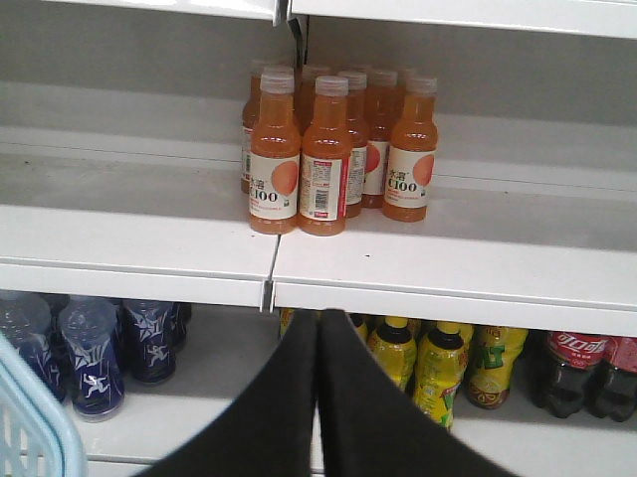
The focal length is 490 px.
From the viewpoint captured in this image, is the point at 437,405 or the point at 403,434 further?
the point at 437,405

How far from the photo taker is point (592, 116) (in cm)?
78.6

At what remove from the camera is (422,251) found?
0.621m

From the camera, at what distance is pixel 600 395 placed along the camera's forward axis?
758 mm

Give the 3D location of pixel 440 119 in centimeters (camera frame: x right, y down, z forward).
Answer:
(20.2, -16.8, 80.2)

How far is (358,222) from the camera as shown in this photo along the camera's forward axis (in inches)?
26.97

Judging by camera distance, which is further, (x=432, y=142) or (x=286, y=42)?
(x=286, y=42)

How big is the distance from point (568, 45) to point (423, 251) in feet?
1.339

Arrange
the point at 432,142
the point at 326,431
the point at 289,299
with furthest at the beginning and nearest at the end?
the point at 432,142 > the point at 289,299 > the point at 326,431

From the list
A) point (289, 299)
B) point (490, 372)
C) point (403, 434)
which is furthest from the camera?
point (490, 372)

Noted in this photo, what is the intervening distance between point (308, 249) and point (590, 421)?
546 mm

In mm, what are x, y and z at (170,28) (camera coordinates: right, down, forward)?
(-221, -298, 758)

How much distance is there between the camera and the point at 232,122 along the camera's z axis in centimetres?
81.4

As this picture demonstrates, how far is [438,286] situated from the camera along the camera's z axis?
1.795 ft

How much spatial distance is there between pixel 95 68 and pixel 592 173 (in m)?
0.825

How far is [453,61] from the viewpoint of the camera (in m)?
0.762

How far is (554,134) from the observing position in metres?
0.801

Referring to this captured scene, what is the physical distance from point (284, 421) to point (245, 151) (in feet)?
2.209

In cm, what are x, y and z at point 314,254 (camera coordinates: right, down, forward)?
(-0.2, 3.8, 59.3)

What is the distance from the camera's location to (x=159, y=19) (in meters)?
0.751

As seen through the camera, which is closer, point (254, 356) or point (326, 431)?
point (326, 431)

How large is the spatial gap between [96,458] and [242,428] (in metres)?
0.714

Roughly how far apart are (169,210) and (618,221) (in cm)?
66.3
